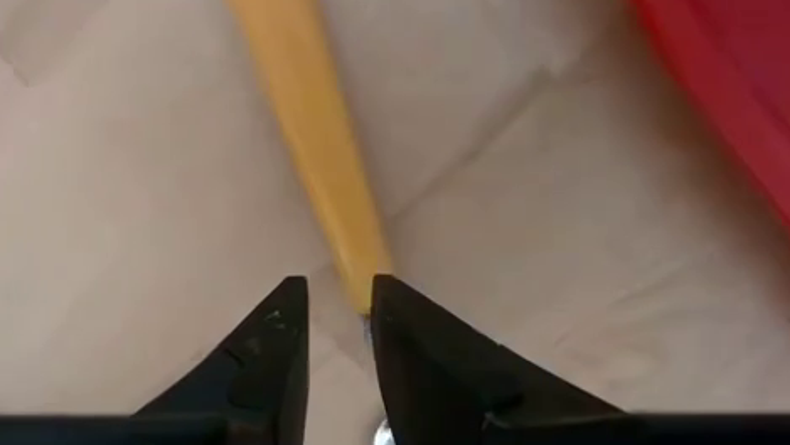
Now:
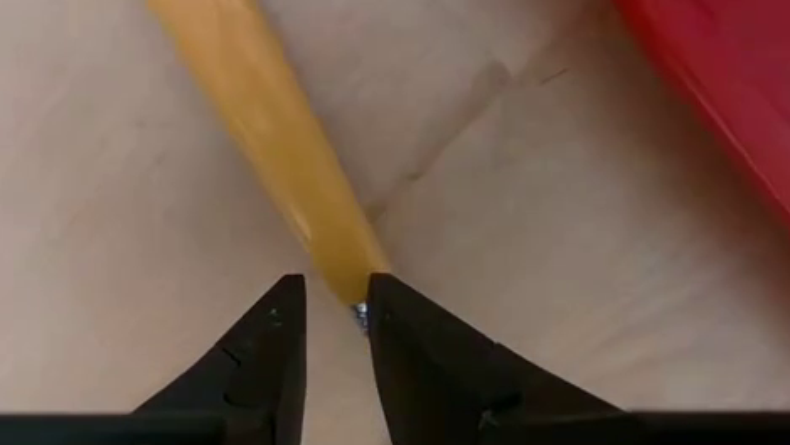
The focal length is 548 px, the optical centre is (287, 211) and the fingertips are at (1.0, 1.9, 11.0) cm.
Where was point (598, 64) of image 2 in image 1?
[629, 69]
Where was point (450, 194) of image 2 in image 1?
[491, 179]
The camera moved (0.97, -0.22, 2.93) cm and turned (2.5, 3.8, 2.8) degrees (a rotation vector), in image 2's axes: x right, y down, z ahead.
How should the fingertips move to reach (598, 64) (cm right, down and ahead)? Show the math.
Match in image 1: (629, 69)
Lens distortion: small
Without the rotation = (629, 69) rotated by (-2.5, -3.8, -2.8) degrees = (571, 84)
Shift in x = 571 − 598 = -27 px
Pixels from centre = 571 − 287 = 284 px
Depth = (focal length × move right − pixels from centre × move ahead) / shift = (548 × 0.97 − 284 × 2.93) / (-27) = (531.56 − 832.12) / (-27) = -300.56 / (-27) = 11.1 cm
Right of the camera = (x − centre x) × depth / focal length = (598 − 287) × 11.1 / 548 = 6.3 cm
Down from the camera = (y − centre y) × depth / focal length = (64 − 211) × 11.1 / 548 = -3.0 cm
From the fingertips = (right, down, depth) − fingertips = (6.3, -3.0, 11.1) − (1.0, 1.9, 11.0) = (5.3, -4.9, 0.1) cm
Would the fingertips close on that exact spot? no
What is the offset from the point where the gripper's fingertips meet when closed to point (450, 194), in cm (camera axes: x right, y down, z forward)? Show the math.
Match in image 1: (491, 179)
Lens distortion: small
Without the rotation = (491, 179) rotated by (-2.5, -3.8, -2.8) degrees = (449, 195)
Shift in x = 449 − 450 = -1 px, too small to triangulate
Estimated depth ≈ 11.6 cm
Right of the camera = (x − centre x) × depth / focal length = (450 − 287) × 11.6 / 548 = 3.5 cm
Down from the camera = (y − centre y) × depth / focal length = (194 − 211) × 11.6 / 548 = -0.4 cm
From the fingertips = (right, down, depth) − fingertips = (3.5, -0.4, 11.6) − (1.0, 1.9, 11.0) = (2.5, -2.3, 0.6) cm
Would the fingertips close on that exact spot? no
